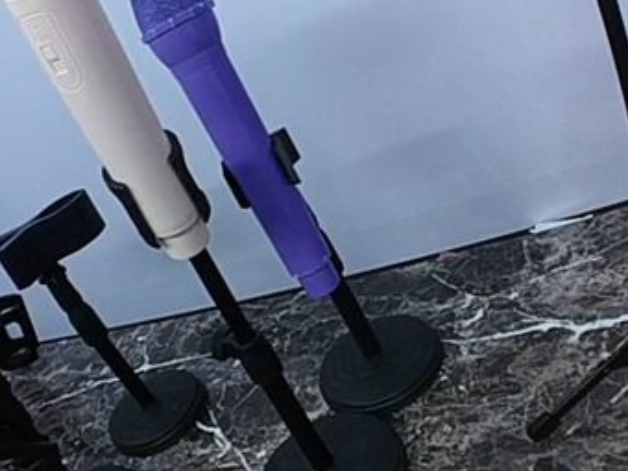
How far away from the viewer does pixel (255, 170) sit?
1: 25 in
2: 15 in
2: 15 in
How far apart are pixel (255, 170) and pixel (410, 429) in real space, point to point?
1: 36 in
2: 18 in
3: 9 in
3: 9 in
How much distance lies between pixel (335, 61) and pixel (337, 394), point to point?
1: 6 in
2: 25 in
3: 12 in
3: 12 in
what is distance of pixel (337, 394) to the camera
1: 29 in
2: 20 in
2: 20 in
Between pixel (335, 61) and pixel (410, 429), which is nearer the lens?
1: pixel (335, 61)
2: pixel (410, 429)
2: pixel (410, 429)
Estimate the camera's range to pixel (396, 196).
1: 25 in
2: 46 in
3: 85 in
1: 25 in
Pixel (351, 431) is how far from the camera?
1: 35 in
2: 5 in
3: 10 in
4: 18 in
4: 18 in
